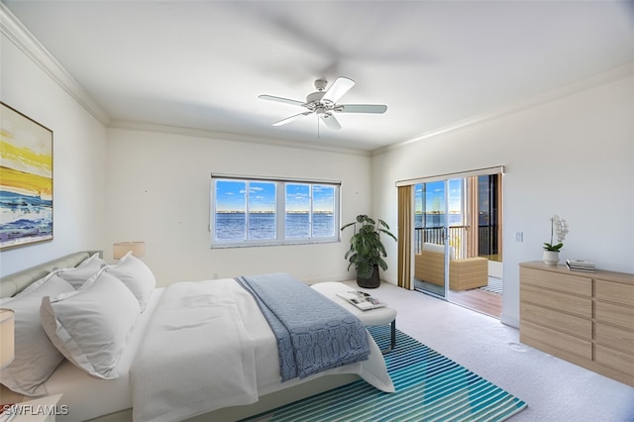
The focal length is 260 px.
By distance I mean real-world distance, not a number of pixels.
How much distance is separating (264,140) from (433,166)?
2.89m

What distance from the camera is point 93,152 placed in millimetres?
3223

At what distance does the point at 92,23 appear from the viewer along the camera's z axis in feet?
5.88

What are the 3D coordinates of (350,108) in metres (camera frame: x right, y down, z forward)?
(0.32, -0.99, 2.48)

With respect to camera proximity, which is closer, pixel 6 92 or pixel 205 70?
pixel 6 92

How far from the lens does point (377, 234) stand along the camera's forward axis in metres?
4.93

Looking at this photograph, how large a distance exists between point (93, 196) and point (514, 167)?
527cm

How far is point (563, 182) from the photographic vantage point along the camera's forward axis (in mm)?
2738

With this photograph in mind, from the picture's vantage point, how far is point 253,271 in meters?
4.45

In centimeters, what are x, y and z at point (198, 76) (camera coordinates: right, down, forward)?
(-114, -130, 248)

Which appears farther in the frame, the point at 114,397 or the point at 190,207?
the point at 190,207

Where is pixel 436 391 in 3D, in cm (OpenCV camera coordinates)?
(94, 142, 202)

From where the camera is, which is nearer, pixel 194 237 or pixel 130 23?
pixel 130 23

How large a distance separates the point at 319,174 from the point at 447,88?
8.94 ft

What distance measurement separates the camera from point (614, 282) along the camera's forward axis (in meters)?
2.13

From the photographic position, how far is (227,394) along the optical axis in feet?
5.04

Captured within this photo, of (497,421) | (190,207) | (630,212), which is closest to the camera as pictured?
(497,421)

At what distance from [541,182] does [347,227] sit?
311 cm

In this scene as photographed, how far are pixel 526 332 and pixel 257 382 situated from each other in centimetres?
279

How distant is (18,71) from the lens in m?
1.88

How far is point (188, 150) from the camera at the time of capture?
4.05 meters

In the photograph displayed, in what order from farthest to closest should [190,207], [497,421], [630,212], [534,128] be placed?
[190,207], [534,128], [630,212], [497,421]

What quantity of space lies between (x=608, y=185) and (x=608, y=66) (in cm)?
107
